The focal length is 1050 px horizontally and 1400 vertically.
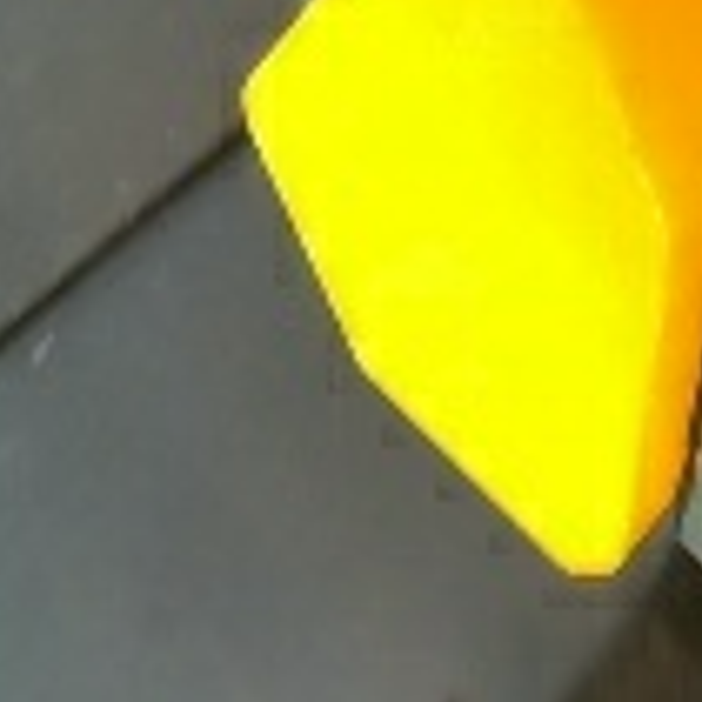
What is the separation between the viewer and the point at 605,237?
11.1cm

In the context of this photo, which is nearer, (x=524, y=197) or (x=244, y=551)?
(x=524, y=197)

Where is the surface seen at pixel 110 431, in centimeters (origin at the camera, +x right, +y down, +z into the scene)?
(-8.1, 2.1, 36.6)

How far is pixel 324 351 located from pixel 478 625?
0.310 feet

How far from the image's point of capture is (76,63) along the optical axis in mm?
386

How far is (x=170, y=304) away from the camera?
1.267 feet

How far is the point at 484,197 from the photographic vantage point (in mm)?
121

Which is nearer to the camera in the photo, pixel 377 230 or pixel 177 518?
pixel 377 230

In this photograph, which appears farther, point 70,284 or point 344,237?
point 70,284

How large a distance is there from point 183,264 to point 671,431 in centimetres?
29.0

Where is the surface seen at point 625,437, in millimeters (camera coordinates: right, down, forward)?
(32, 8, 120)

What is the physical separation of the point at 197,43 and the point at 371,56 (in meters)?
0.288

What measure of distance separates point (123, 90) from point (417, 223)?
282 mm

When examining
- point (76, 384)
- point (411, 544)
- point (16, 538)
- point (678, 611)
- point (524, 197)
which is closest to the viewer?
point (524, 197)

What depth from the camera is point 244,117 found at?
1.342 feet

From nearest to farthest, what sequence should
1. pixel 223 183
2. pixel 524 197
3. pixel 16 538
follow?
pixel 524 197 → pixel 16 538 → pixel 223 183

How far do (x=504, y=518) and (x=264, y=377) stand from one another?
0.309 feet

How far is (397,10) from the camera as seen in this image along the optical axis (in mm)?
119

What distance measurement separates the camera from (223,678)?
320 mm

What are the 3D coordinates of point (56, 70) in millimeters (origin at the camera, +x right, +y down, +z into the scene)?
(-100, -72, 384)

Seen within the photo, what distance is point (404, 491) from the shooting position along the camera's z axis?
0.339 m

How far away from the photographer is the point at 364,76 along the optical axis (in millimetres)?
127
